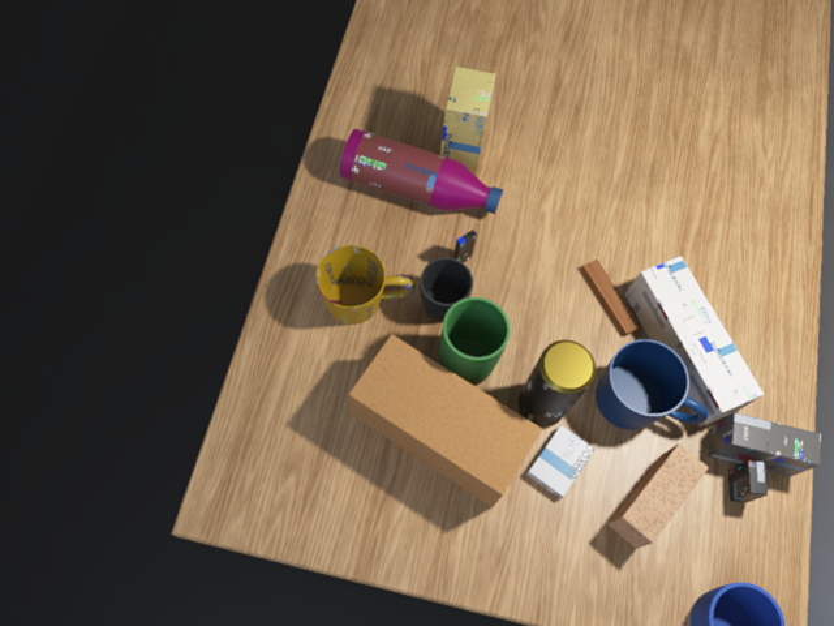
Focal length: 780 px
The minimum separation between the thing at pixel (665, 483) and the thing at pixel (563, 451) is 53 mm.
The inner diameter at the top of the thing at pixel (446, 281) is 52 mm.
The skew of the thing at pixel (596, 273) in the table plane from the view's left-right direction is 63°.
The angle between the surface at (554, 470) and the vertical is 90°.
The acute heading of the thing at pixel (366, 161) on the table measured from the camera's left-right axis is 19°.
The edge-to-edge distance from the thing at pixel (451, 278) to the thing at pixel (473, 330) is 14 mm.
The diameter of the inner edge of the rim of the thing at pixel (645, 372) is 77 mm.
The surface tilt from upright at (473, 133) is 0°.
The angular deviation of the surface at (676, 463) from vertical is 90°.
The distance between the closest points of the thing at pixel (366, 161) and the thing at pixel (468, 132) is 6 mm.
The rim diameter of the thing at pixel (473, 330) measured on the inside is 60 mm.
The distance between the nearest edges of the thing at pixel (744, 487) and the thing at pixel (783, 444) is 6 mm.
